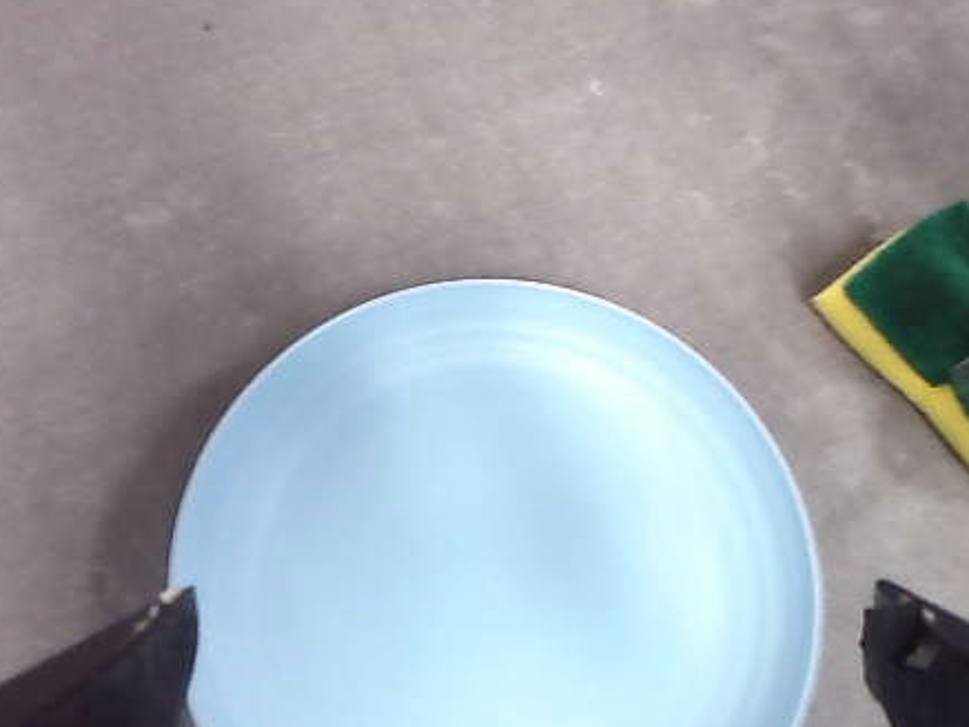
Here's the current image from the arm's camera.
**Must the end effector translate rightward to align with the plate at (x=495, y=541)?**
No.

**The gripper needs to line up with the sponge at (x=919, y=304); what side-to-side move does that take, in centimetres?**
14.1 cm to the right.

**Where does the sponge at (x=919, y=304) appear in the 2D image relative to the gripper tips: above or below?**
Above.

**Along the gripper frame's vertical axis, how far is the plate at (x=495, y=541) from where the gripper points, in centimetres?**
8.7 cm down.

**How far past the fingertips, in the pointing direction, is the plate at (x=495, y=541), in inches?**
7.4 in.

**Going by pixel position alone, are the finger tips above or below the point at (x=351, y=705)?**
Above.

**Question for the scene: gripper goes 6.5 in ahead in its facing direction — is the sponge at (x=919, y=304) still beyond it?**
Yes.

